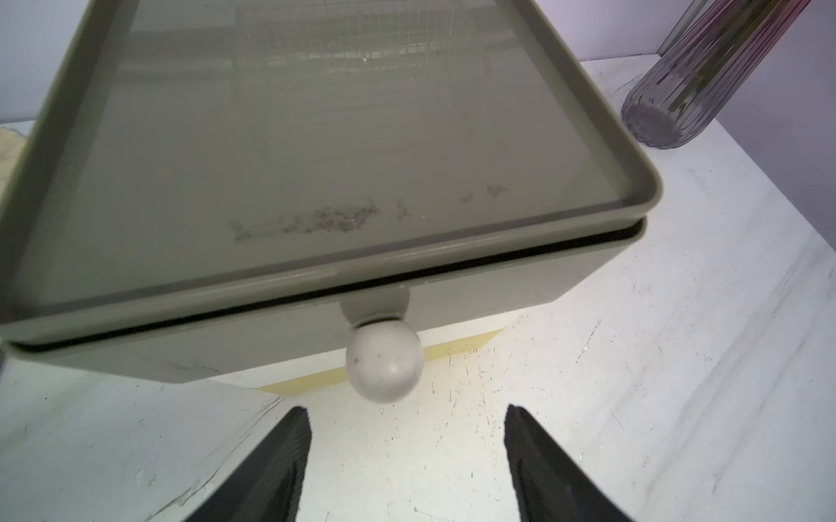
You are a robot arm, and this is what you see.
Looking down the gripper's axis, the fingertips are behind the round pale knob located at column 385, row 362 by 0.012 meters.
